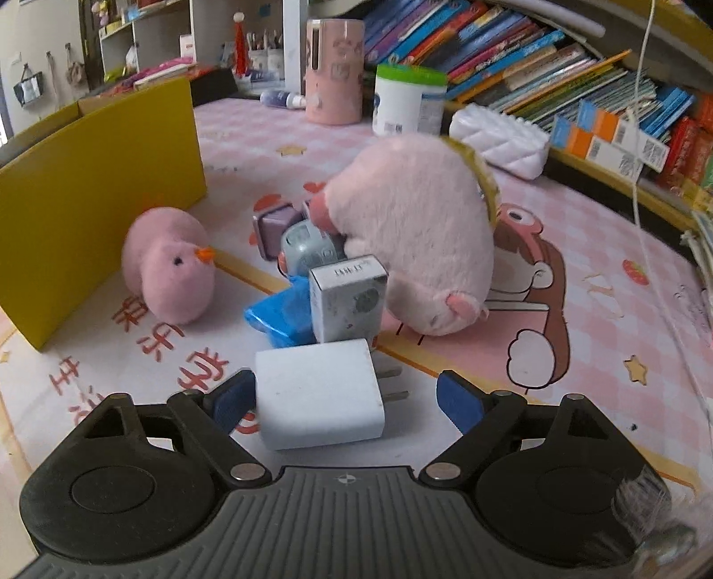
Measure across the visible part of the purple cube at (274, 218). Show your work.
True size ≈ 3.5 cm
Endpoints: (257, 246), (286, 202)
Size in the image = √((286 − 257)² + (246 − 202)²) = 53 px
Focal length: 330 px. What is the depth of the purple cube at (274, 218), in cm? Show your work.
Depth = focal length × true size ÷ size in the image = 330 × 3.5 ÷ 53 = 21.8 cm
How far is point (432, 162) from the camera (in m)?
0.140
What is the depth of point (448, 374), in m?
0.124
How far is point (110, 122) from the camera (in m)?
0.165
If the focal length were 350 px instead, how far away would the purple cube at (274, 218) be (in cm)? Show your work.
Depth = focal length × true size ÷ size in the image = 350 × 3.5 ÷ 53 = 23.1 cm
